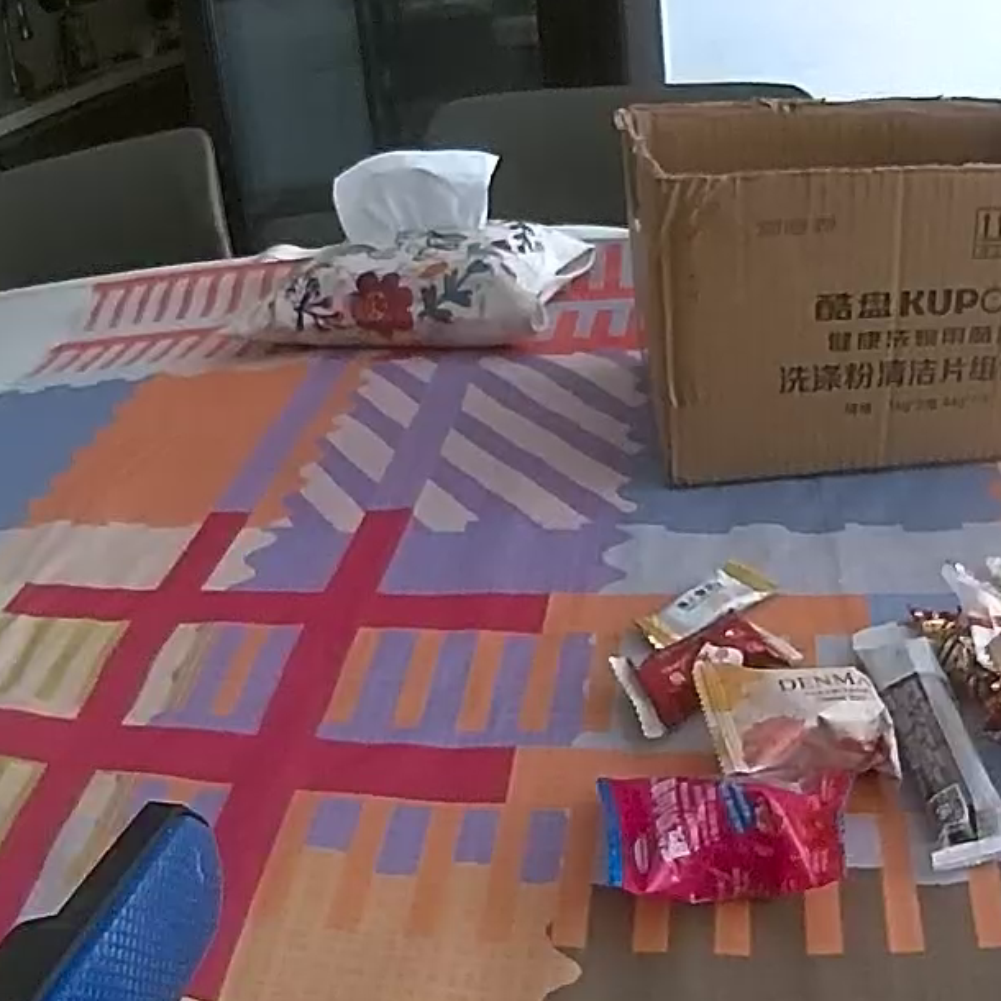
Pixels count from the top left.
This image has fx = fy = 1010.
<question>Which would hide a larger part of the camera image when carried close to the lens, the pink-red snack packet seen at (698, 842) or the cardboard box seen at (862, 286)?</question>
<answer>the cardboard box</answer>
<question>If only a small saucer is free to put one down on, which would fit on it less easily, the pink-red snack packet seen at (698, 842) or the cardboard box seen at (862, 286)?</question>
<answer>the cardboard box</answer>
<question>If the gripper is at the image centre, which way, right or left, must it move in the image to reach the pink-red snack packet seen at (698, 842)?</question>
<answer>right</answer>
<question>Want the pink-red snack packet seen at (698, 842) closer to the image centre? Push it from which side, right or left?</question>
<answer>right</answer>
